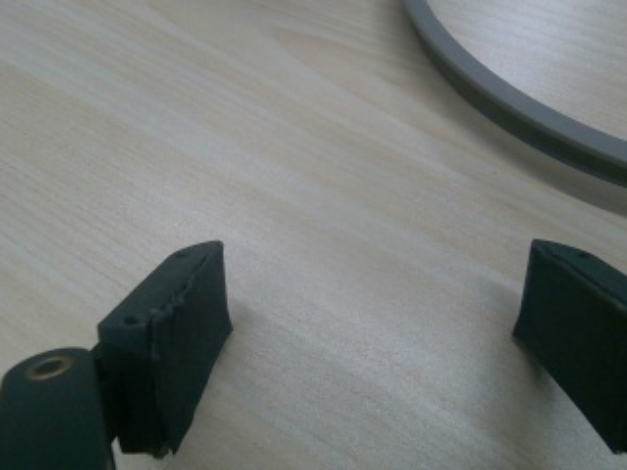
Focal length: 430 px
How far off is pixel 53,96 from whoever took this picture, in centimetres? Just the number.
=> 15.2
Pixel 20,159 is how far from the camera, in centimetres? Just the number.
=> 13.8
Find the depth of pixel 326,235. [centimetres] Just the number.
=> 11.9
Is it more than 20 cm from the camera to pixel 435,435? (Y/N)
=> N
